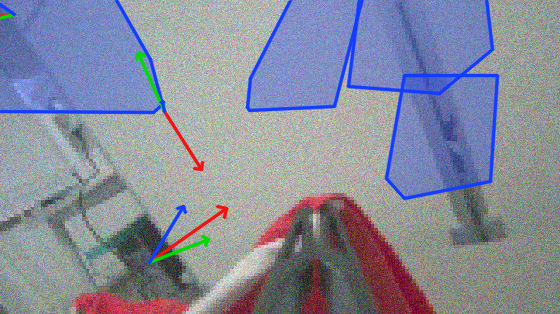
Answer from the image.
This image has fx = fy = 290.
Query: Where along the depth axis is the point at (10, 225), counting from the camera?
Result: 194.6 centimetres
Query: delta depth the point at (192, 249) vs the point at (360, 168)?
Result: 36.5 centimetres
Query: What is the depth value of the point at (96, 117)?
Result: 96.0 centimetres
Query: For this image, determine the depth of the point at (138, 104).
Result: 87.7 centimetres
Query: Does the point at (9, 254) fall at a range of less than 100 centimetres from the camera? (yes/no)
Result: no
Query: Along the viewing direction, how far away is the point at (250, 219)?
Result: 87.7 centimetres
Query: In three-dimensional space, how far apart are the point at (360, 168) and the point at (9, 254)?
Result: 231.2 centimetres
